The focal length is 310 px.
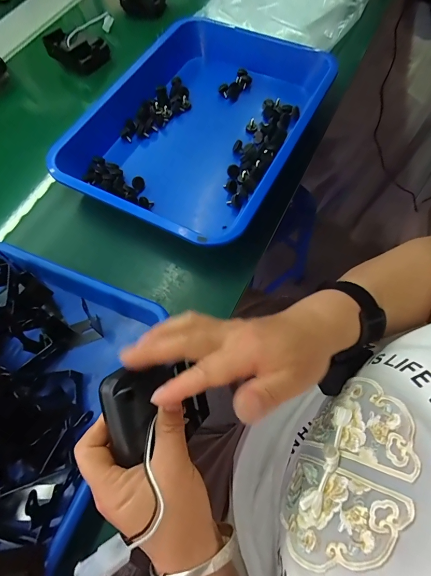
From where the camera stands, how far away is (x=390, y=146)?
2.983 ft

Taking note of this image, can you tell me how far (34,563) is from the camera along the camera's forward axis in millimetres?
227

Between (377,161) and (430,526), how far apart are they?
3.348ft

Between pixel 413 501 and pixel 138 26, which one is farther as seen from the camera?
pixel 138 26

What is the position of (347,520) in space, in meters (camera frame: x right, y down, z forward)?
(0.083, 0.146, 0.196)

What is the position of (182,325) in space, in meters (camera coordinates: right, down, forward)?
(-0.025, 0.028, 0.234)

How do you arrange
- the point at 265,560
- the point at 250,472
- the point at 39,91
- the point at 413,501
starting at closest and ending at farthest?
the point at 413,501 < the point at 265,560 < the point at 250,472 < the point at 39,91

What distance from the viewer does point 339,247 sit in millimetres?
1113

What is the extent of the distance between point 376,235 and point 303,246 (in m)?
0.33

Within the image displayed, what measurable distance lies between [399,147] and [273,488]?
0.98 m

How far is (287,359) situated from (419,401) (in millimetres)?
96

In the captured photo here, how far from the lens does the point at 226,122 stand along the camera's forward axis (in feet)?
1.52

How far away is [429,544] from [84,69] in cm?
69.9

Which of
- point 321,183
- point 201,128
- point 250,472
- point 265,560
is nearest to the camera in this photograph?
point 265,560

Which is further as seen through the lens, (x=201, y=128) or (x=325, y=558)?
(x=201, y=128)

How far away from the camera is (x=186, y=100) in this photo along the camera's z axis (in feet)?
1.53

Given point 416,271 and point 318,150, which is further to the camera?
point 318,150

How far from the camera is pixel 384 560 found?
0.561 feet

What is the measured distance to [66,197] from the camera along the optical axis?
1.349ft

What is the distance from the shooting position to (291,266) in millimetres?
1107

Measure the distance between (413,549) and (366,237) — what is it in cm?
118.6

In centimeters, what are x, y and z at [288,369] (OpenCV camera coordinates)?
(4.8, 5.4, 20.8)

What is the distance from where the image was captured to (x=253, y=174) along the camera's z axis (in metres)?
0.41
